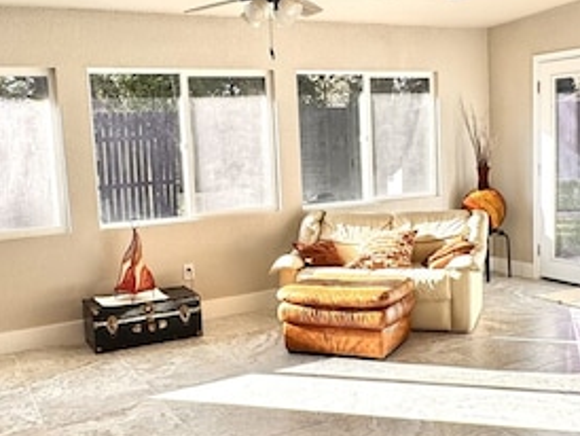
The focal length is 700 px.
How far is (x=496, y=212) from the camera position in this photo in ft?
21.8

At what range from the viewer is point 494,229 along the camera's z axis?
6.78 meters

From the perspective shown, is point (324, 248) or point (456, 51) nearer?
point (324, 248)

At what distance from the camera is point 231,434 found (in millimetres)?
3409

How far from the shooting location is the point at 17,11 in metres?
5.01

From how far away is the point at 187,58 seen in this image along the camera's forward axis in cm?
558

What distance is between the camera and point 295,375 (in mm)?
4264

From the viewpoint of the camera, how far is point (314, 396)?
12.7 feet

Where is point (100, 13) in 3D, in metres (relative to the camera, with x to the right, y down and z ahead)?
(-1.38, -1.50, 5.25)

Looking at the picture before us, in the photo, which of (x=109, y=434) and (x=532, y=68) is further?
(x=532, y=68)

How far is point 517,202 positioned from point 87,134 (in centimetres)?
406

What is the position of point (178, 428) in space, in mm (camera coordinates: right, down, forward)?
(-549, 1059, 3527)

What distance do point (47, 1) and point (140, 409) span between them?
2.86 metres

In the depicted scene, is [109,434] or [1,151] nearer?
[109,434]

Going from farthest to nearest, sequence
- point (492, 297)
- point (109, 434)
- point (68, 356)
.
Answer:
1. point (492, 297)
2. point (68, 356)
3. point (109, 434)

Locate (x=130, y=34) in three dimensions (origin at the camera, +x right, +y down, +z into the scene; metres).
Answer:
(-1.19, -1.38, 5.37)

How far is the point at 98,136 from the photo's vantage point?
17.6 ft

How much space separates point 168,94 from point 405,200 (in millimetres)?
2461

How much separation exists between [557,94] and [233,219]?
3134mm

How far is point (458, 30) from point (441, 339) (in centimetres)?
337

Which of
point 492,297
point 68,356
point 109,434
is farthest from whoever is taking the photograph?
point 492,297

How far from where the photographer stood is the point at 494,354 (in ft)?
14.5

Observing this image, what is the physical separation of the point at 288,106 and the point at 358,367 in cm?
254
